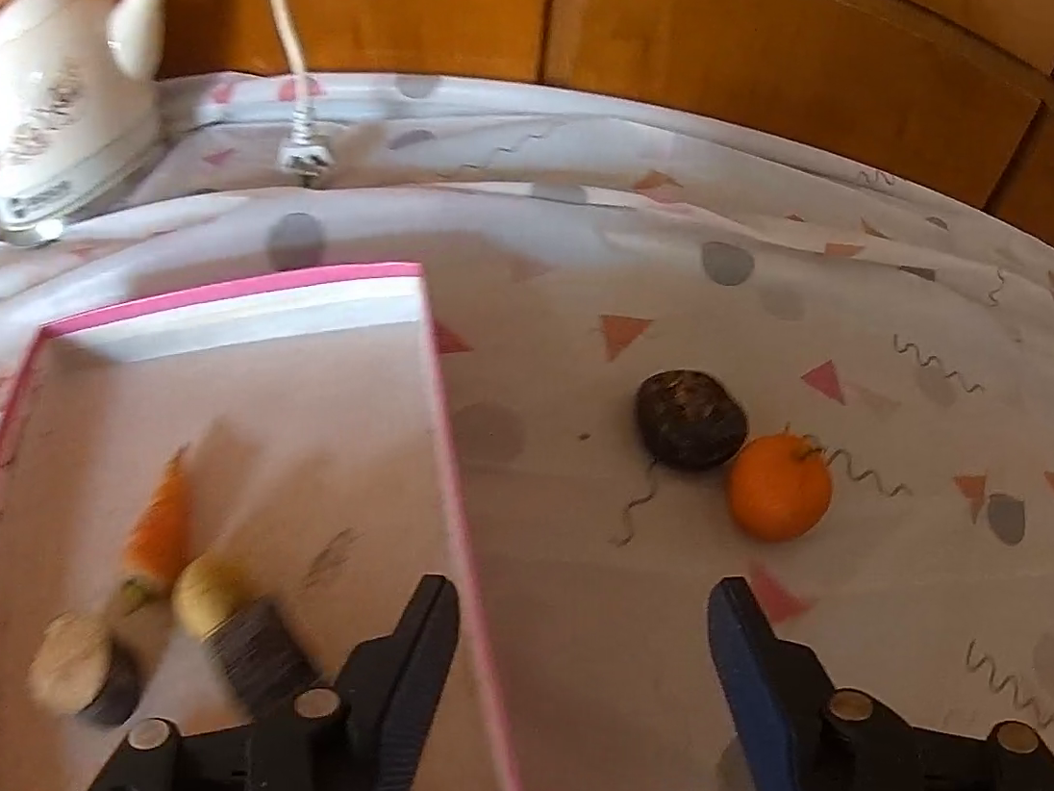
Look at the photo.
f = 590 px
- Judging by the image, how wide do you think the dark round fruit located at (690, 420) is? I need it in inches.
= 1.7
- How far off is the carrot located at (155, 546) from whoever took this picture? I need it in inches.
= 5.8
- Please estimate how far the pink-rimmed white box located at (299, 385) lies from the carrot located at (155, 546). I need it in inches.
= 3.4
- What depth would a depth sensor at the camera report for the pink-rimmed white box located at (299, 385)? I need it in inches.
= 8.3
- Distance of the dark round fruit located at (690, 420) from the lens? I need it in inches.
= 8.4
